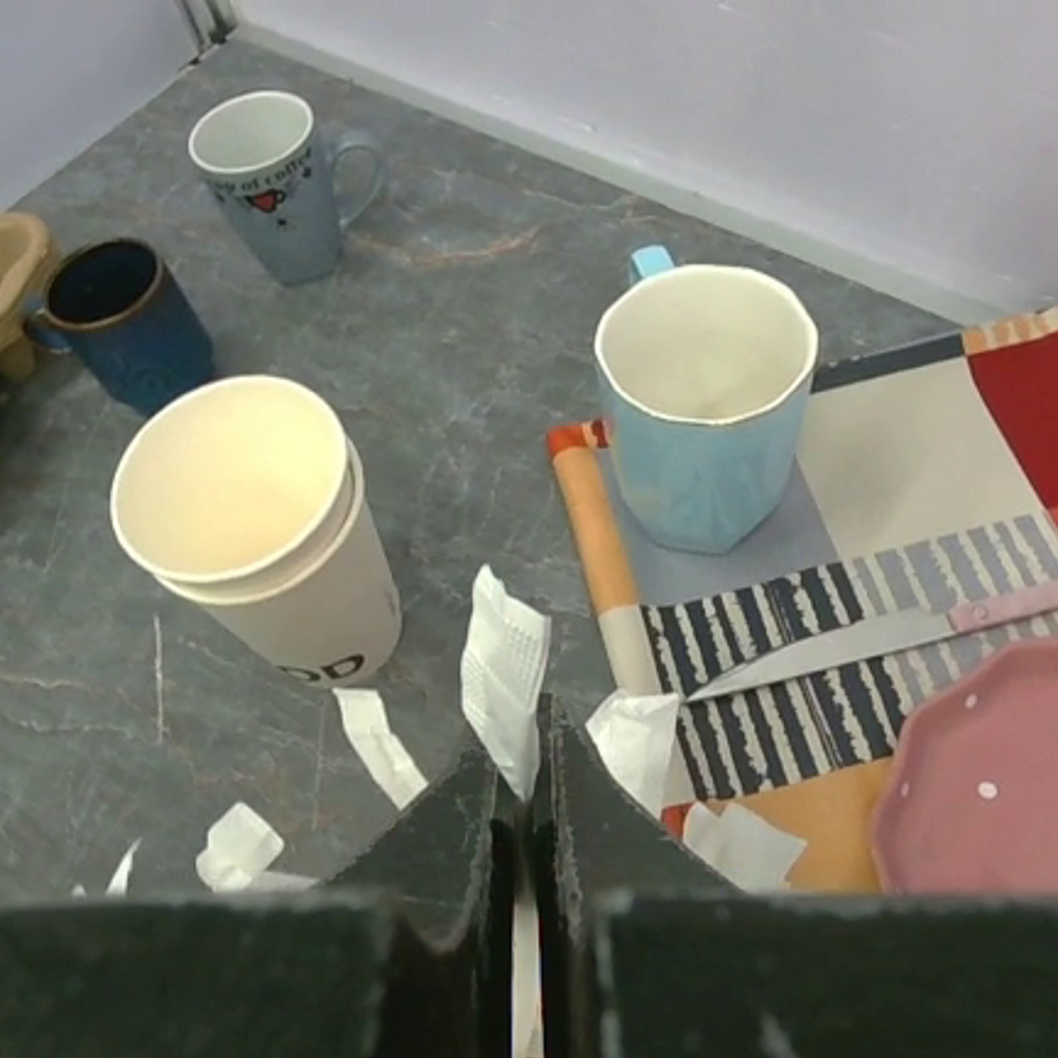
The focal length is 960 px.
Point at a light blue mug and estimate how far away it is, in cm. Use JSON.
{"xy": [704, 348], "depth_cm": 40.7}
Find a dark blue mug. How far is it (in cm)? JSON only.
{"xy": [116, 307], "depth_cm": 50.8}
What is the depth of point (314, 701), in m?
0.437
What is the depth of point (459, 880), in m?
0.082
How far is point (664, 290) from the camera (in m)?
0.386
